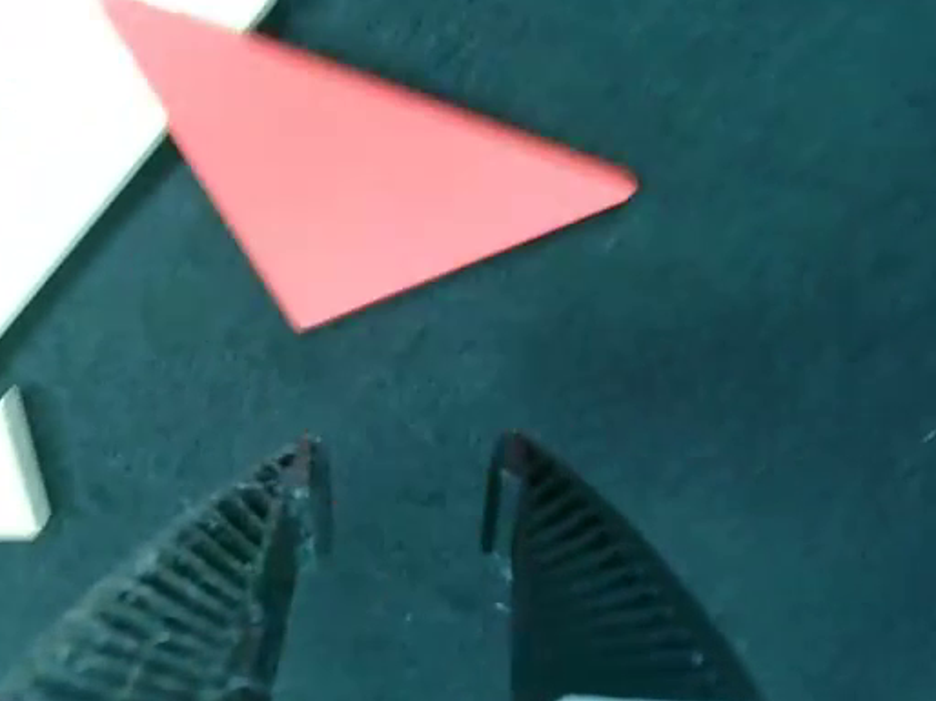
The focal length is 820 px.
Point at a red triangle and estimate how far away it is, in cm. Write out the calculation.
Location: (361, 188)
Endpoints: (286, 319), (374, 78)
Apparent size = √((374 - 286)² + (319 - 78)²) = 257 px
Actual size ≈ 5.0 cm
Distance = focal length × actual size / apparent size = 820 × 5.0 / 257 = 16.0 cm
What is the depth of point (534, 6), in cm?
14.4
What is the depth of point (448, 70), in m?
0.149
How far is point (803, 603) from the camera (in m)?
0.201
